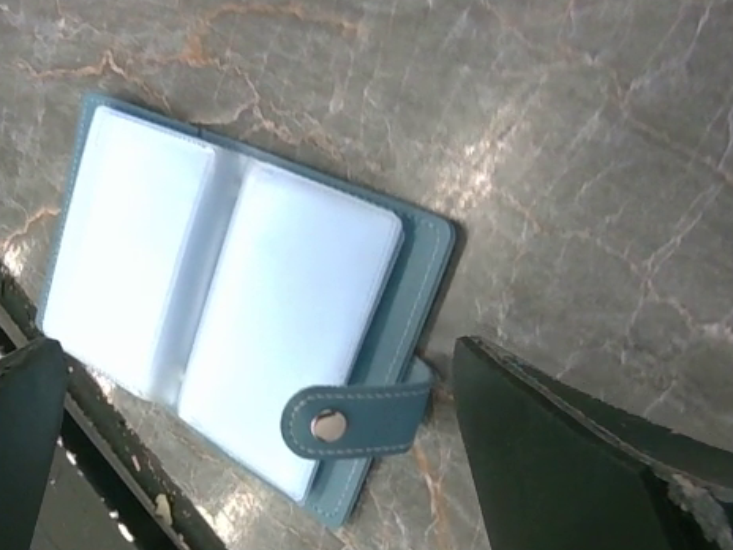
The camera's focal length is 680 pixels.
How much farther from the viewer is point column 327, row 84 than point column 585, row 425?
(a) 18 cm (b) 41 cm (c) 27 cm (d) 12 cm
Answer: d
Checking: how far is point column 288, row 463 from my camera right now?
(a) 41 cm (b) 21 cm
Answer: b
Pick the farther one: point column 54, row 384 or point column 564, row 335.
(a) point column 54, row 384 (b) point column 564, row 335
Answer: b
Estimate the true distance between point column 288, row 463 and point column 585, row 425.
(a) 13 cm (b) 27 cm (c) 19 cm
Answer: a
From where this photo was taken, how far away is point column 575, row 101?
(a) 41 cm (b) 9 cm (c) 19 cm (d) 90 cm
Answer: c
How far off is point column 384, row 253 from point column 327, row 84?
(a) 6 cm (b) 3 cm
Answer: a
How far off is point column 384, row 253 from whoever took this picture?
(a) 10 cm (b) 20 cm
Answer: b
How much distance lies between point column 575, row 101 and point column 564, row 335, point to point?
(a) 2 cm (b) 6 cm (c) 1 cm (d) 3 cm
Answer: b
